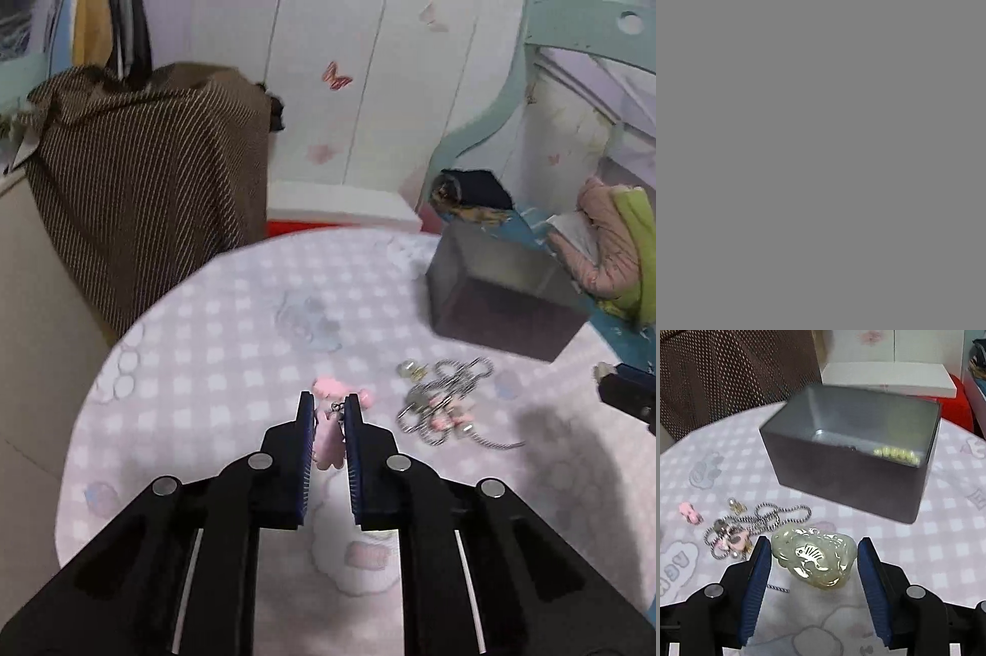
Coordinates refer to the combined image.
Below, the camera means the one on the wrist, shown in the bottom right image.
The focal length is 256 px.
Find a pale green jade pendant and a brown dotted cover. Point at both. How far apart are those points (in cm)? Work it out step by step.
Pale green jade pendant: at (814, 558), depth ~ 12.4 cm
Brown dotted cover: at (731, 355), depth ~ 58.0 cm
Difference across the image ~ 41.7 cm
Depth difference = 58.0 - 12.4 = 45.6 cm
Straight-line distance = sqrt(difference across the image**2 + depth difference**2) = sqrt(41.7**2 + 45.6**2) = 61.8 cm
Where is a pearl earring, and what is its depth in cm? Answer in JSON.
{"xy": [737, 505], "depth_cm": 25.1}
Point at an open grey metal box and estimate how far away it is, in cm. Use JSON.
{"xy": [851, 459], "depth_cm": 18.4}
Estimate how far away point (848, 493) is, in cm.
21.5
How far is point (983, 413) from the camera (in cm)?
87.2
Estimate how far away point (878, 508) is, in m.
0.209
